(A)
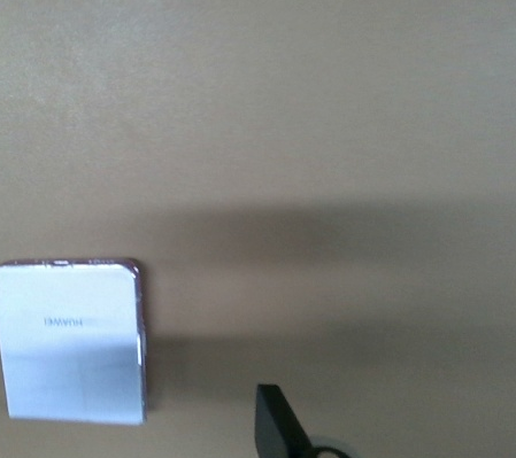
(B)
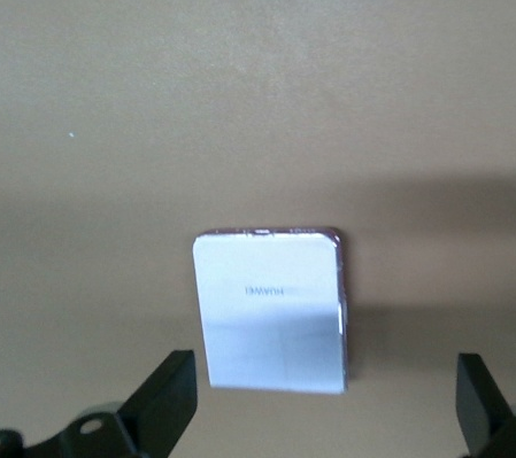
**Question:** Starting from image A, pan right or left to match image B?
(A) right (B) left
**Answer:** B

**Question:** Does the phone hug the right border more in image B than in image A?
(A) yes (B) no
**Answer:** A

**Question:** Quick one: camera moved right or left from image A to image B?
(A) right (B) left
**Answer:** B

